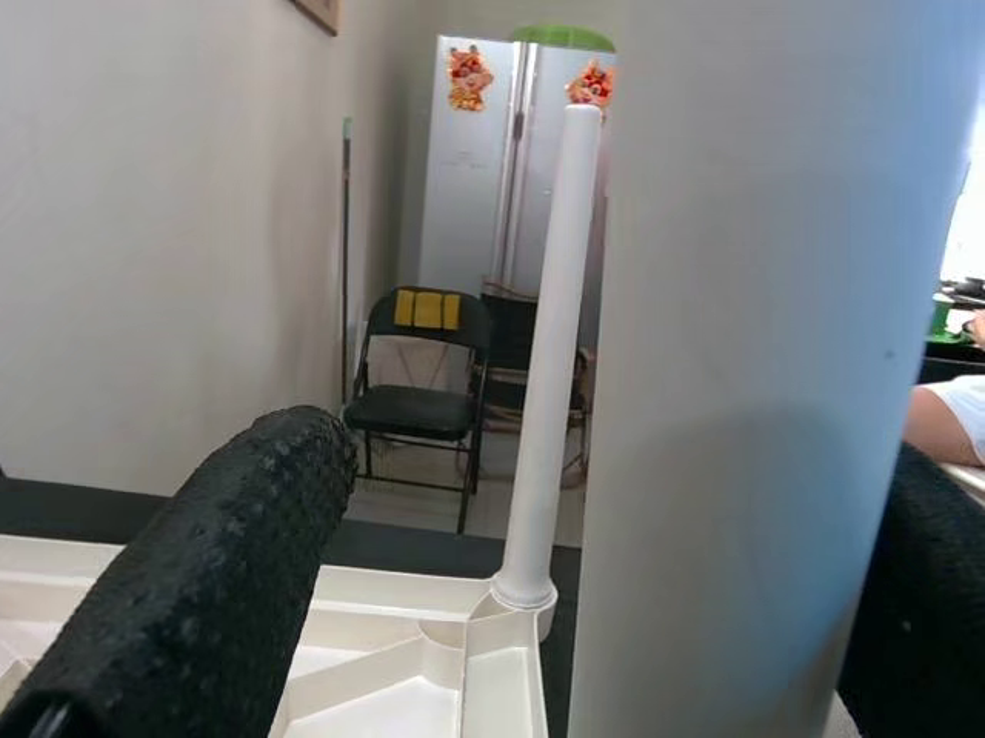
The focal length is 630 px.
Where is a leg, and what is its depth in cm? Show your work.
Pixel: (753, 385)
Edges: (599, 356), (914, 378)
Size in pixels = √((914 − 599)² + (378 − 356)²) = 316 px
True size ≈ 3.2 cm
Depth = focal length × true size / size in pixels = 630 × 3.2 / 316 = 6.4 cm
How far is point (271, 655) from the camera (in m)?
0.067
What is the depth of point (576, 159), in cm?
43.6
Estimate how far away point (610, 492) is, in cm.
7.2
